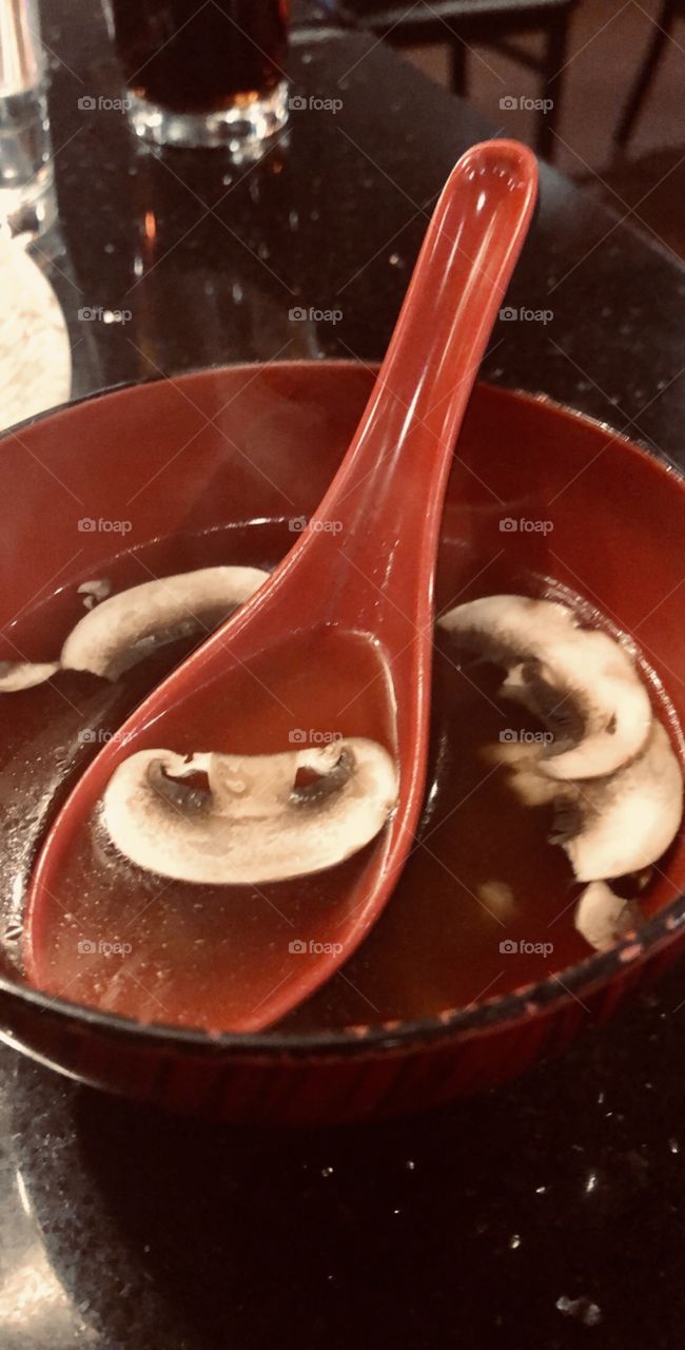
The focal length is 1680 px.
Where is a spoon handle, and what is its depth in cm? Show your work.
Pixel: (433, 363)
Opposite edges: (352, 565), (506, 140)
Span in the image = √((506 - 352)² + (565 - 140)²) = 452 px
Real span ≈ 6.3 cm
Depth = focal length × real span / span in the image = 1680 × 6.3 / 452 = 23.4 cm
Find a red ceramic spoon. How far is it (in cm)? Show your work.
Pixel: (328, 633)
Opposite edges: (179, 1018), (516, 148)
Span in the image = √((516 - 179)² + (1018 - 148)²) = 933 px
Real span ≈ 12.7 cm
Depth = focal length × real span / span in the image = 1680 × 12.7 / 933 = 22.9 cm
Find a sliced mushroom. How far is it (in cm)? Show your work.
Pixel: (250, 810)
Opposite edges: (104, 824), (395, 799)
Span in the image = √((395 - 104)² + (824 - 799)²) = 292 px
Real span ≈ 3.6 cm
Depth = focal length × real span / span in the image = 1680 × 3.6 / 292 = 20.7 cm
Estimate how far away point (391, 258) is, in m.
0.304
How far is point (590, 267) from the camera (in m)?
0.300
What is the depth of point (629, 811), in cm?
20.4
